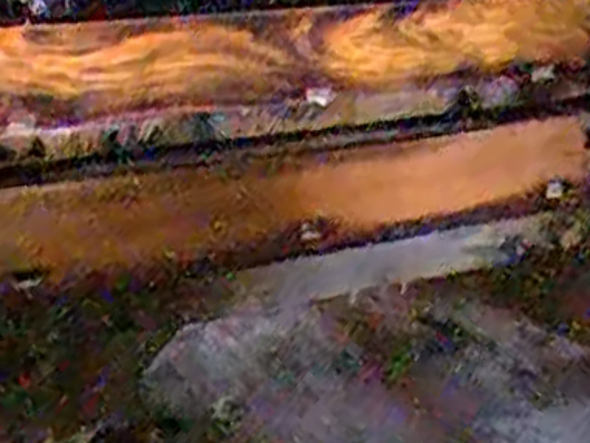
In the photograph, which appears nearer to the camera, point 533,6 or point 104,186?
point 104,186

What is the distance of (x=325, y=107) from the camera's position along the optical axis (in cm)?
74.5

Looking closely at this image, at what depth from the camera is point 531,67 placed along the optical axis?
0.83 meters

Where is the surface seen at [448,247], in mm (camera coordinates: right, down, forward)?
(147, 24, 979)

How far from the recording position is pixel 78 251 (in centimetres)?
68.1

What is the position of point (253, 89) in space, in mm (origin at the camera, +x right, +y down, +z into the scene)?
(-30, -95, 720)

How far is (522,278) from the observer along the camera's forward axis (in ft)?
3.31

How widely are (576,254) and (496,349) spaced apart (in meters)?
0.13

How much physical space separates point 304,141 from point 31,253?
8.50 inches

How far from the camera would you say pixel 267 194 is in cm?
74.7

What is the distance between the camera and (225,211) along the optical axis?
2.403 ft

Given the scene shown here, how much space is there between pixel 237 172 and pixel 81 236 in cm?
12.4

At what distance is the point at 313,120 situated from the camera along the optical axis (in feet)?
2.44

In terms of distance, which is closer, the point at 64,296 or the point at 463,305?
the point at 64,296

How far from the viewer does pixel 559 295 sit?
1005mm

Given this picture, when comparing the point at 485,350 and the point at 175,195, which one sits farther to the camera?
the point at 485,350

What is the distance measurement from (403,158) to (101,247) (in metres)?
0.25

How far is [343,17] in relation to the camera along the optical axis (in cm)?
73.1

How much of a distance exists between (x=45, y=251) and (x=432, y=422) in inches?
20.01

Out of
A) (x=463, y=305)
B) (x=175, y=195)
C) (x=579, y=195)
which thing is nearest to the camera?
(x=175, y=195)

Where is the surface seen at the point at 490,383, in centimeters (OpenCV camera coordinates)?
(19.7, 16.3, 103.4)

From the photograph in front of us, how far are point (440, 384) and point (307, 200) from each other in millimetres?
342

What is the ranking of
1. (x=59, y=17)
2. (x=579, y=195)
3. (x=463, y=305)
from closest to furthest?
(x=59, y=17)
(x=579, y=195)
(x=463, y=305)
